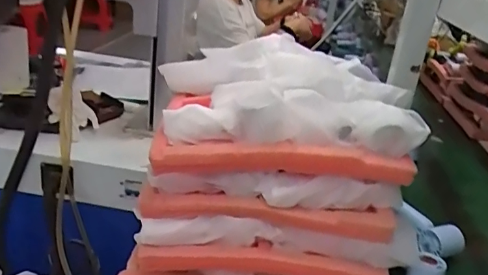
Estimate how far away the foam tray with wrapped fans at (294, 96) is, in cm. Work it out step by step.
Edges: (164, 113), (430, 130)
Real span ~ 40.9 cm
Span in pixels = sqrt((430 - 164)**2 + (130 - 113)**2) = 267 px
Focal length ~ 460 px
Depth = focal length * real span / span in pixels = 460 * 40.9 / 267 = 70.5 cm
